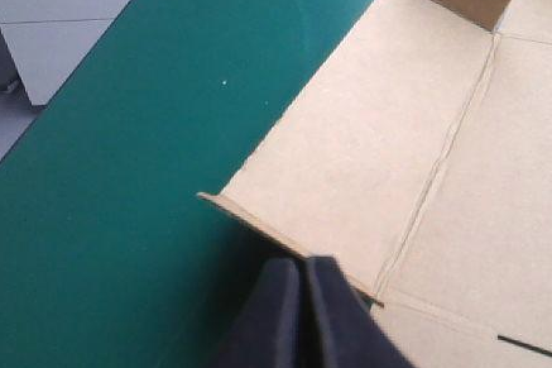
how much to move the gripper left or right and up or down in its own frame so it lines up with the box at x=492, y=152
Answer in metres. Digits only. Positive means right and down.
(0.098, 0.044)
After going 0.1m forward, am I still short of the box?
yes
